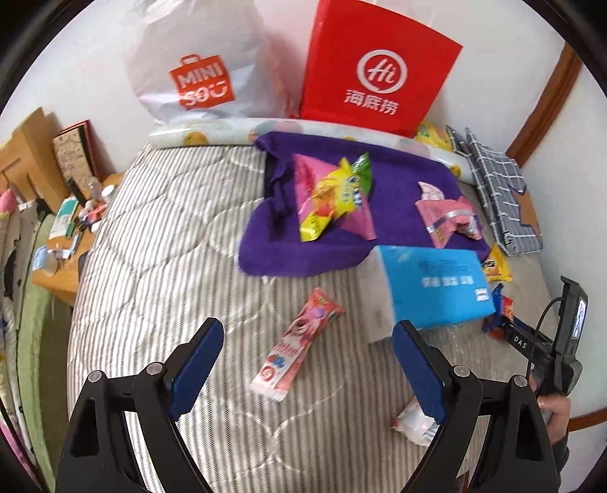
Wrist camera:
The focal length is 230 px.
Give the depth of the small white packet at pixel [415, 421] relative to the camera. (in inches)
Answer: 6.5 in
Estimate depth: the white bag at pixel [201, 72]. (in inches)
Answer: 9.0 in
Which is closer to the camera if you compare the surface at [329, 133] and the long pink packet at pixel [300, 341]?
Answer: the long pink packet at pixel [300, 341]
depth from camera for the red paper bag at pixel [379, 72]
(in inches)
Answer: 10.9 in
please estimate depth for the surface at [215, 79]
(in inches)
Answer: 9.6 in
What's the depth of the surface at [327, 62] in this frame (inches)?
Answer: 10.5 in
